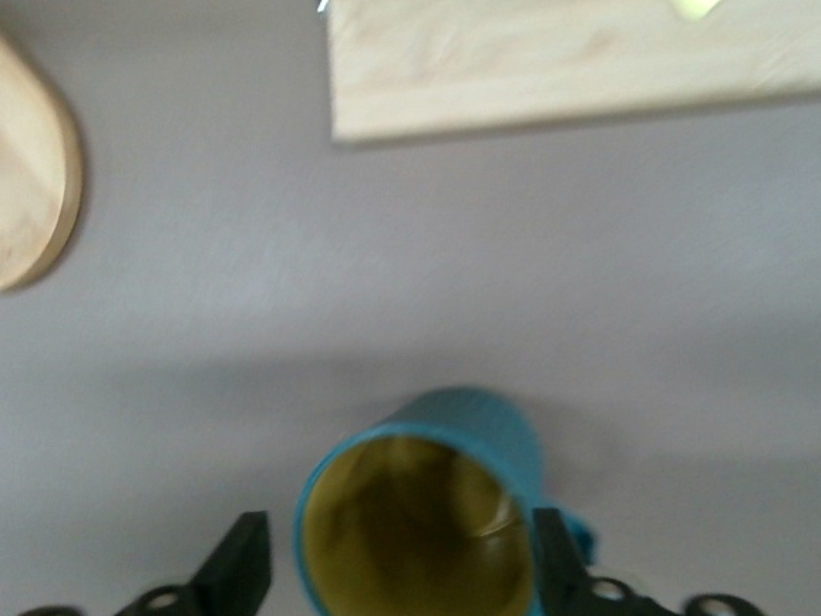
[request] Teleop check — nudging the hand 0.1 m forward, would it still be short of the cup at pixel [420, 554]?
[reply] no
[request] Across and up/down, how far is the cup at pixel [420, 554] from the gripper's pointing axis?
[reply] right by 0.004 m, down by 0.044 m
